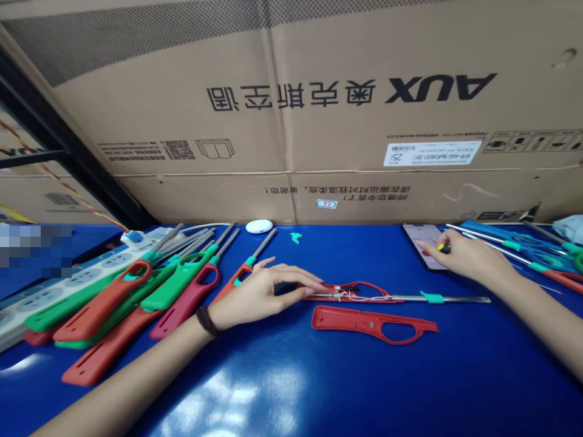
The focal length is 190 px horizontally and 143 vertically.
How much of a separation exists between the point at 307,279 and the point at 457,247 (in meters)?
0.232

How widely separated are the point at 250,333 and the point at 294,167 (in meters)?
0.340

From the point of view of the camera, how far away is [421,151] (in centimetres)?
30.2

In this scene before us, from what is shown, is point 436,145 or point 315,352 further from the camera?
point 436,145

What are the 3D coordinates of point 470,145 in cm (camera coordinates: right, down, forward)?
(28.7, -15.5, 28.4)

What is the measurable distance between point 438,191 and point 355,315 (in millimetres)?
336

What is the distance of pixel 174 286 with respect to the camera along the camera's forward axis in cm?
30.7

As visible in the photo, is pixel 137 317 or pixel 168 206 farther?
pixel 168 206

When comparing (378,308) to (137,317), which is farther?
(137,317)

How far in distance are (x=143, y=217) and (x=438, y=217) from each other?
2.297ft

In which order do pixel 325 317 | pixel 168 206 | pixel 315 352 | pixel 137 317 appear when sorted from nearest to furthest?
pixel 315 352 → pixel 325 317 → pixel 137 317 → pixel 168 206

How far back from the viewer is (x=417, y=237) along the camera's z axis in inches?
14.77

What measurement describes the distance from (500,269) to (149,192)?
639 millimetres

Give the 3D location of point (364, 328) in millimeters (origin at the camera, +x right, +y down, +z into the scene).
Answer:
(91, 180, 233)

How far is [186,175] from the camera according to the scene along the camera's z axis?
40.7cm

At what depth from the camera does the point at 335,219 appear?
447mm

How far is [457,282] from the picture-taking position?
0.921ft

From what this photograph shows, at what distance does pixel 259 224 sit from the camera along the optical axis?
456mm

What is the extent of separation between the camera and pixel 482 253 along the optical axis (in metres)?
0.242

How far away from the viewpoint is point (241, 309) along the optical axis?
0.213m

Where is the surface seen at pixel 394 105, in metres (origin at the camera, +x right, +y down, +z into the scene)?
(0.160, -0.231, 0.287)

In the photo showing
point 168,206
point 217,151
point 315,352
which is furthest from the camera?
point 168,206

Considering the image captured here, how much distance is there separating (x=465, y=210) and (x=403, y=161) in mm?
227
